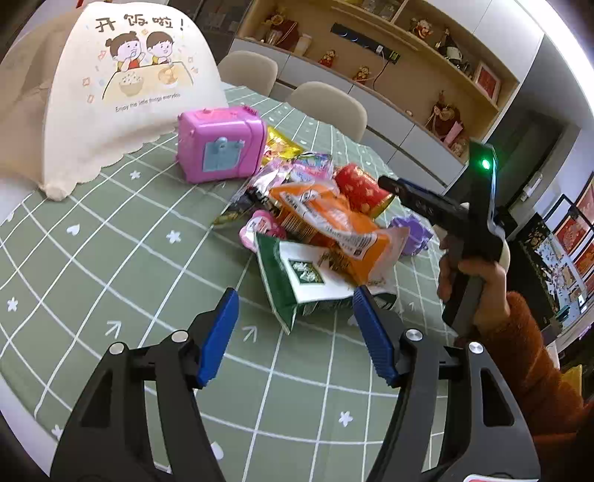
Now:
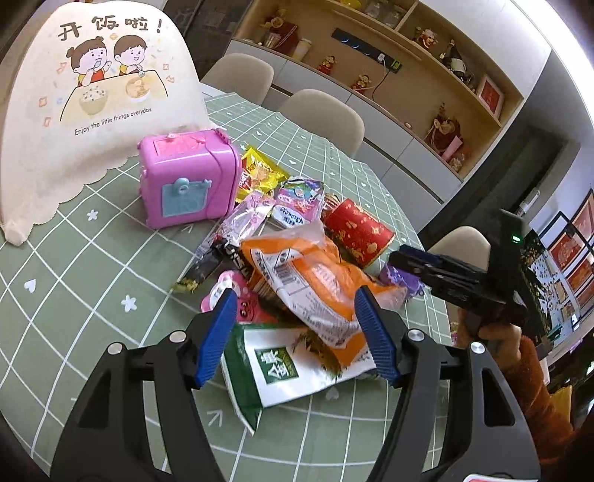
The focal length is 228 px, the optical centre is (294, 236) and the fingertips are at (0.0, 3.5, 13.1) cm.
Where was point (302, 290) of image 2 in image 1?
[322, 223]
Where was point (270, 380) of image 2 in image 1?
[302, 282]
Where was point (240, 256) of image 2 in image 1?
[268, 201]
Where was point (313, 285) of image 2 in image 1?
[331, 221]
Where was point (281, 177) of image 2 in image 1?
[297, 151]
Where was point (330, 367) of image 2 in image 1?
[351, 282]
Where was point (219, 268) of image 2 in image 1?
[252, 209]
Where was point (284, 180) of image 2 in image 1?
[298, 153]
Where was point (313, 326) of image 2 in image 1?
[334, 236]
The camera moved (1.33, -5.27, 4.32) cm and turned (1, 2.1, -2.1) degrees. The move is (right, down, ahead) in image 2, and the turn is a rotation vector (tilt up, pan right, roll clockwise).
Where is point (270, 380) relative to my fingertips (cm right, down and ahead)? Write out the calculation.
Match in image 1: (302, 282)
Lens distortion: too large to triangulate
Estimated depth ≈ 12.0 cm
Right of the camera ≈ -1.5 cm
Down from the camera ≈ 8.9 cm
From the fingertips = (right, down, depth) - fingertips = (-1.5, 8.9, 12.0) - (0.0, 3.5, 13.1) = (-1.5, 5.4, -1.1) cm
Would the fingertips close on that exact spot? no
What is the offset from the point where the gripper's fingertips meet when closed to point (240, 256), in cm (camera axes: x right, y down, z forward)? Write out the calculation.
Match in image 1: (268, 201)
Lens distortion: small
Corrected for the turn = (268, 201) rotated by (-1, -2.1, 2.1) degrees = (261, 204)
Shift in y = 204 - 256 = -52 px
Pixels from centre = 204 - 236 = -32 px
Depth = (focal length · move down - pixels from centre · move ahead) / shift = (228 · (-5.27) - (-32) · 4.32) / (-52) = (-1201.56 - (-138.24)) / (-52) = -1063.32 / (-52) = 20.4 cm
Right of the camera ≈ -5.0 cm
Down from the camera ≈ 1.8 cm
From the fingertips = (right, down, depth) - fingertips = (-5.0, 1.8, 20.4) - (0.0, 3.5, 13.1) = (-5.0, -1.7, 7.3) cm
Would the fingertips close on that exact spot? no
